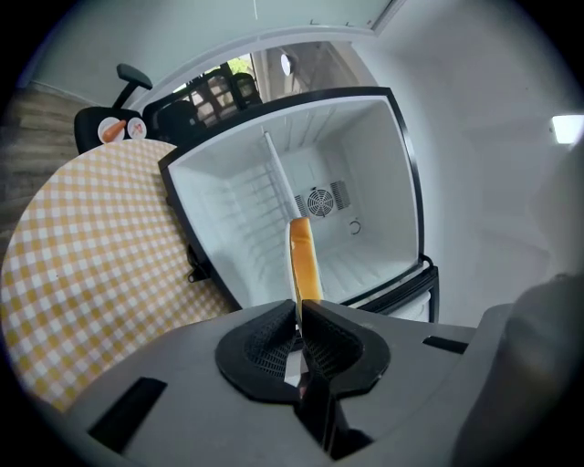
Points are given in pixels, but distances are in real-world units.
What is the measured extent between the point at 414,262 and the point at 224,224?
1.513 feet

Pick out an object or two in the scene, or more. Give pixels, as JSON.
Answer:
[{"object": "bread", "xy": [303, 260]}]

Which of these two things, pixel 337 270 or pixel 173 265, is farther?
pixel 337 270

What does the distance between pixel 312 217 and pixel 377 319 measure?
1.205 feet

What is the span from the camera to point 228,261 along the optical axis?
268 millimetres

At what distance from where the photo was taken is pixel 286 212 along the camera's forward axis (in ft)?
1.357

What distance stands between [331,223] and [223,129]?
0.374 metres

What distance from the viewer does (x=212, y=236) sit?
241 millimetres

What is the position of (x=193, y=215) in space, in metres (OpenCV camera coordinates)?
(-0.174, -0.029, 0.206)

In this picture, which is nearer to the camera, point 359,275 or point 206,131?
point 206,131

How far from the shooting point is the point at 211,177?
0.288m

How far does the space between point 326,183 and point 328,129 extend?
0.161 m

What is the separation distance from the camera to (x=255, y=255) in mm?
421

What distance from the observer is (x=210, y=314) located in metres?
0.218

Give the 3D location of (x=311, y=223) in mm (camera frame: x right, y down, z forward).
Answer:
(51, -28, 429)

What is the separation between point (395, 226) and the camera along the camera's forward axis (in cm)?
30.1

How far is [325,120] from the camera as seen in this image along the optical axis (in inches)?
8.81
